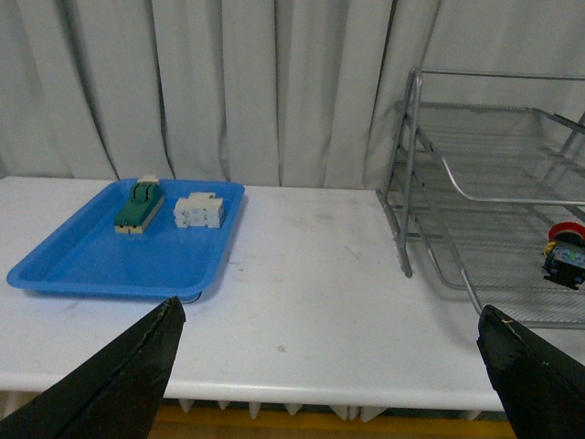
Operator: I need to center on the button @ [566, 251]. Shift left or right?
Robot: right
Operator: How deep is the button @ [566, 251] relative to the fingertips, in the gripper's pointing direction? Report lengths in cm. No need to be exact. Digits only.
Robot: 23
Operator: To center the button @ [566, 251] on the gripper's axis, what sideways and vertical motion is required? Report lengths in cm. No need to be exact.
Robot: right by 28 and down by 14
